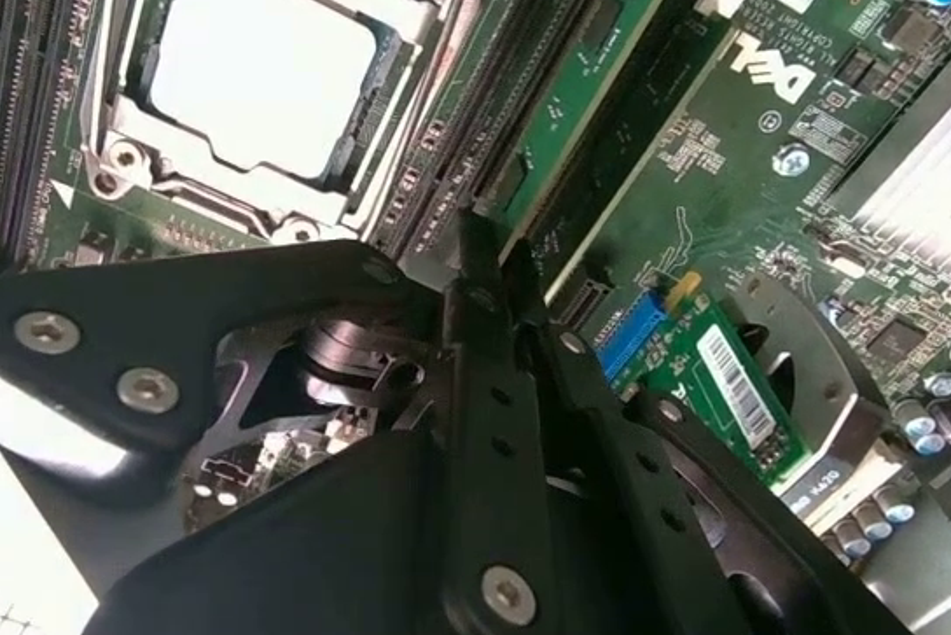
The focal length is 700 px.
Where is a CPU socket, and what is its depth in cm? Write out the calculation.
Position in the image: (296, 23)
Endpoints: (103, 29), (444, 77)
Size in the image = sqrt((444 - 103)**2 + (77 - 29)**2) = 344 px
Actual size ~ 7.8 cm
Distance = focal length * actual size / size in the image = 700 * 7.8 / 344 = 15.9 cm
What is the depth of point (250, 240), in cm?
18.6
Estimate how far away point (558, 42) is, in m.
0.15
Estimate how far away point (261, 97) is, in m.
0.16
